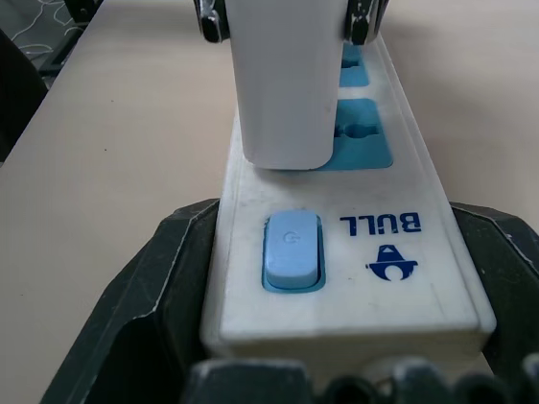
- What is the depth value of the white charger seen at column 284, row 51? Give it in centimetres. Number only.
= 7.3
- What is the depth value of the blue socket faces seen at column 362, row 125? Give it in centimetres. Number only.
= 10.8
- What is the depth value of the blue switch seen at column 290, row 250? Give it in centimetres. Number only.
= 7.5
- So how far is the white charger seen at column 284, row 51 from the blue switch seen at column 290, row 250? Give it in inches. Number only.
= 1.5
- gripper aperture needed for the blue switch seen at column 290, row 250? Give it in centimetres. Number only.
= 1.1
